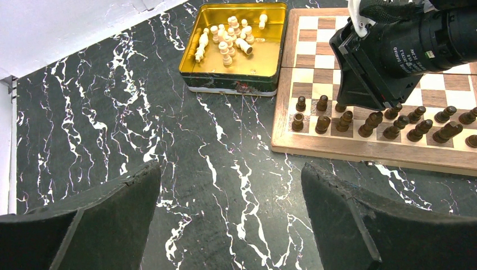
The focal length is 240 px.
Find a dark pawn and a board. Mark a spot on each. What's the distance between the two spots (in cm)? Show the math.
Dark pawn: at (414, 135), depth ≈ 31.7 cm
Board: at (310, 74), depth ≈ 39.6 cm
Gap across the image ≈ 15.1 cm
Depth gap = 39.6 − 31.7 = 7.9 cm
Straight-line distance = √(gap across the image² + depth gap²) = √(15.1² + 7.9²) = 17.0 cm
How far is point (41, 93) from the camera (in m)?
0.532
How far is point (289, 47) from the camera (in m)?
0.427
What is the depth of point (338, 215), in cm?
9.7
